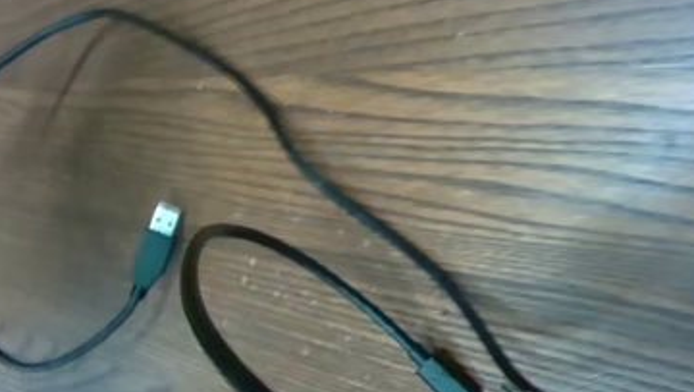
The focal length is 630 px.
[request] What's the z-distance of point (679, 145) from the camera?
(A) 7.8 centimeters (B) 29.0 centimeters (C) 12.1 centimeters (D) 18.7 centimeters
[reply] (D) 18.7 centimeters
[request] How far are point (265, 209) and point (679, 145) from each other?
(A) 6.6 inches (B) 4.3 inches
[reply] (A) 6.6 inches
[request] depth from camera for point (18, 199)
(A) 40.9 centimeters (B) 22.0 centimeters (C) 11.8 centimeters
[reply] (A) 40.9 centimeters
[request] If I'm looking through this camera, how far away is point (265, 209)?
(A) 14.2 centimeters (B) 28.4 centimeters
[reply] (B) 28.4 centimeters
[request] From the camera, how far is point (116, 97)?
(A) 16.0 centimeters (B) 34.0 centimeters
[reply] (B) 34.0 centimeters
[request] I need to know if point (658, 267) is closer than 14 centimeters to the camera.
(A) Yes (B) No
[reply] (B) No
